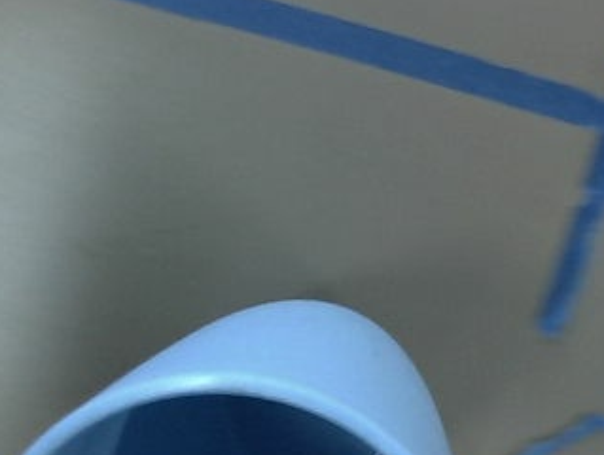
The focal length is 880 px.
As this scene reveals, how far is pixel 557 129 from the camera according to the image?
0.234 metres

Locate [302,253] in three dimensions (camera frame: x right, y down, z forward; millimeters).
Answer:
(0, 7, 238)

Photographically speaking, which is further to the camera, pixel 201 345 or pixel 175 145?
pixel 175 145

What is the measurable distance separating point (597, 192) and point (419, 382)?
7.5 centimetres

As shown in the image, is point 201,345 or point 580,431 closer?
point 201,345

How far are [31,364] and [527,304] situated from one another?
0.136 meters

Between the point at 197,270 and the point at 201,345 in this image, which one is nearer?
the point at 201,345

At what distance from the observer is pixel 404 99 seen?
0.767 ft

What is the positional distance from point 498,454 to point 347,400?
132mm

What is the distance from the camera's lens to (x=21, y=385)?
0.244 metres

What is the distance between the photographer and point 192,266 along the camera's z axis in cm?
24.0

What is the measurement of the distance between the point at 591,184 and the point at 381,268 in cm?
6.2

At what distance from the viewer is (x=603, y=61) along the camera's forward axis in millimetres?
231

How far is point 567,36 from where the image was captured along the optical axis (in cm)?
23.1

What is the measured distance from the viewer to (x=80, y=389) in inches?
9.59

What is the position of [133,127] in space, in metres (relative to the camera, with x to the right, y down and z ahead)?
(-0.044, -0.026, 0.236)

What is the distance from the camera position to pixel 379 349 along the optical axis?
0.654 feet

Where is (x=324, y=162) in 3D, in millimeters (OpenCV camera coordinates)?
(6, -18, 236)

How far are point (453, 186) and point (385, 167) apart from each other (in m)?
0.019

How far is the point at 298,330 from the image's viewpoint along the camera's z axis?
172 millimetres

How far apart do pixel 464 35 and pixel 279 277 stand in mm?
82
